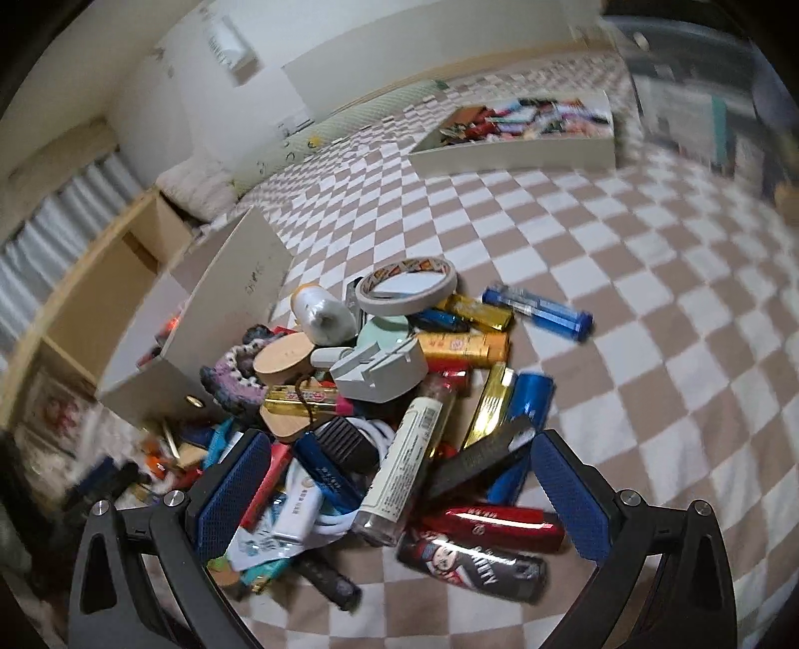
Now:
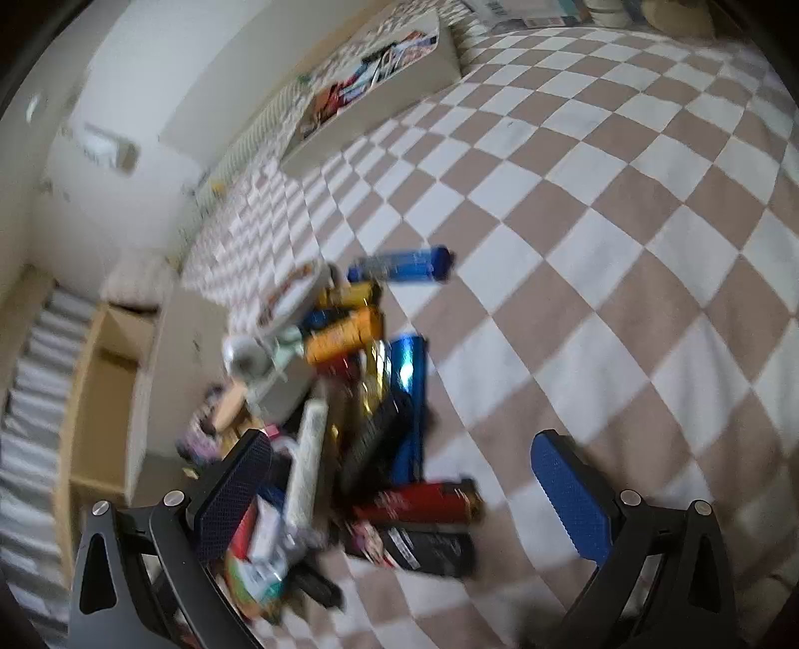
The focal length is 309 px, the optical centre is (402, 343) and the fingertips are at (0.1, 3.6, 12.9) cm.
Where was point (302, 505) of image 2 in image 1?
[393, 498]
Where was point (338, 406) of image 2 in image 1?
[446, 411]
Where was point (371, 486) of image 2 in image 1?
[457, 498]
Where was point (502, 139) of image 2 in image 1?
[647, 248]
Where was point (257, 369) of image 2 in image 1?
[337, 333]
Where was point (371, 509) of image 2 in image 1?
[451, 520]
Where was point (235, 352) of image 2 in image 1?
[325, 306]
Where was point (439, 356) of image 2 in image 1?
[563, 403]
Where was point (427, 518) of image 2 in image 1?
[517, 541]
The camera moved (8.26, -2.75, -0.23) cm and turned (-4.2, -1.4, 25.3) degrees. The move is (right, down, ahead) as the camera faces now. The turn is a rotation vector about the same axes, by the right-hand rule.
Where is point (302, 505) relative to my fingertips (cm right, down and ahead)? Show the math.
Match in image 1: (393, 498)
Lens distortion: too large to triangulate
Estimated depth ≈ 14.1 cm
Right of the camera ≈ -5.3 cm
Down from the camera ≈ 8.6 cm
Offset = (right, down, depth) − fingertips = (-5.3, 8.6, 14.1) − (0.1, 3.6, 12.9) = (-5.4, 5.0, 1.2) cm
Is that point where the fingertips would close? no
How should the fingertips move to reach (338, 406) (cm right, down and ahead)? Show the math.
Match in image 1: (446, 411)
Lens distortion: small
With the camera's turn undone = (446, 411) rotated by (4.2, 1.4, -25.3) degrees = (473, 362)
Parallax in x = 473 − 338 = 135 px
Pixels from centre = 473 − 402 = 71 px
Depth = (focal length × move right − pixels from centre × move ahead) / parallax = (309 × 8.26 − 71 × (-0.23)) / 135 = (2552.34 − (-16.33)) / 135 = 2568.67 / 135 = 19.0 cm
Right of the camera = (x − centre x) × depth / focal length = (338 − 402) × 19.0 / 309 = -3.9 cm
Down from the camera = (y − centre y) × depth / focal length = (406 − 343) × 19.0 / 309 = 3.9 cm
Offset = (right, down, depth) − fingertips = (-3.9, 3.9, 19.0) − (0.1, 3.6, 12.9) = (-4.0, 0.3, 6.1) cm
Is that point where the fingertips would close? no
